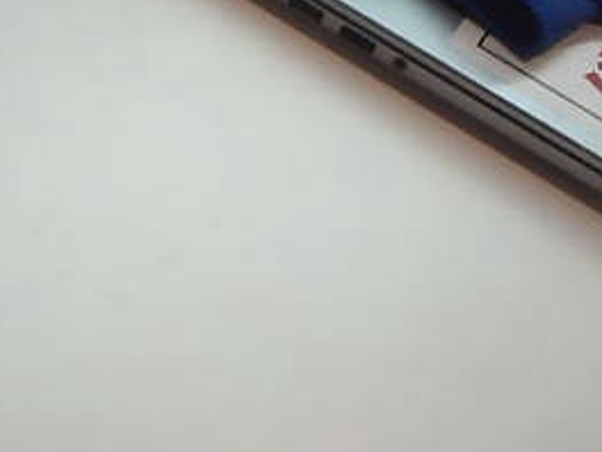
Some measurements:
- Work out how far the spot at (233, 69) is from the camera's viewpoint.
- From the viewpoint of this photo, the spot at (233, 69) is 346mm away.
- How far does the spot at (425, 434) lie from the point of view of this shot?
- In this image, the depth of the spot at (425, 434) is roughly 300mm.
- Distance of the spot at (181, 302) from the lens?
- The scene depth at the spot at (181, 302) is 300mm.
- Compared with the spot at (308, 313), is the spot at (505, 144) closer to the camera? Return a boolean.
- False
- how far between the spot at (181, 302) and the spot at (308, 313)
- The direct distance between the spot at (181, 302) and the spot at (308, 313) works out to 38mm.
